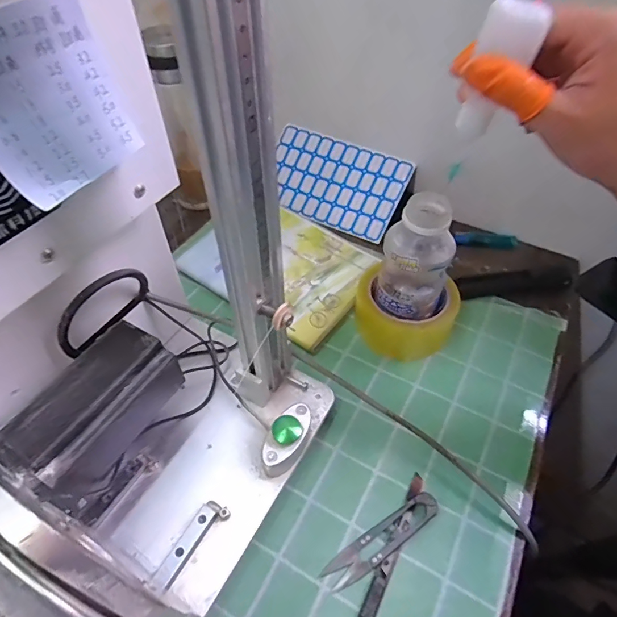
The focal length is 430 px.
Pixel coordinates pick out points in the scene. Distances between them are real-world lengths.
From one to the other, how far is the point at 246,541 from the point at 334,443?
0.110m

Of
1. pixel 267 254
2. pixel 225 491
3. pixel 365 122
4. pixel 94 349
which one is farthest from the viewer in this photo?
pixel 365 122

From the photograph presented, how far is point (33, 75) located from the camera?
0.630 ft

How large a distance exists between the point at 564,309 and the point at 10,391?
0.525 meters

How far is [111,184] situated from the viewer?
253mm

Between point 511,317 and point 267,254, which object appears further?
point 511,317

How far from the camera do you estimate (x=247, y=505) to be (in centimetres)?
33.1

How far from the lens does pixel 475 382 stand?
16.81 inches

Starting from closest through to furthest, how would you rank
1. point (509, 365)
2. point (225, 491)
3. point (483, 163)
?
point (225, 491) < point (509, 365) < point (483, 163)

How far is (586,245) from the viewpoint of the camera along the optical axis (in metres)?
0.515

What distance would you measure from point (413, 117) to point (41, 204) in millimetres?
463

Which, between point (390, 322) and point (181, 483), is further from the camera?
point (390, 322)

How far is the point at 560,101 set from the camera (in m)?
0.247

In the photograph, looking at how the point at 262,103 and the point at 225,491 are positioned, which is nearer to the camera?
the point at 262,103

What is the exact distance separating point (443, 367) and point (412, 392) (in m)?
0.047

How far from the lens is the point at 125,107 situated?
0.762ft

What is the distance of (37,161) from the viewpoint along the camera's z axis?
0.651 feet

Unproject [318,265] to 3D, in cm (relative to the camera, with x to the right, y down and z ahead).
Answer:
(1.2, -5.1, 50.2)

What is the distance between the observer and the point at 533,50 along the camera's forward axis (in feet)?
0.815

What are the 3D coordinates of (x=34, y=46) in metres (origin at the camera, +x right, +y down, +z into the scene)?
(-0.121, -0.115, 0.189)

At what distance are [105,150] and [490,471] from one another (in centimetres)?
37.4

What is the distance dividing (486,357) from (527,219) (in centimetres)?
20.6

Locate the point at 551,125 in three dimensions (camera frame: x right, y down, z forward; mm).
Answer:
(145, -109, 256)
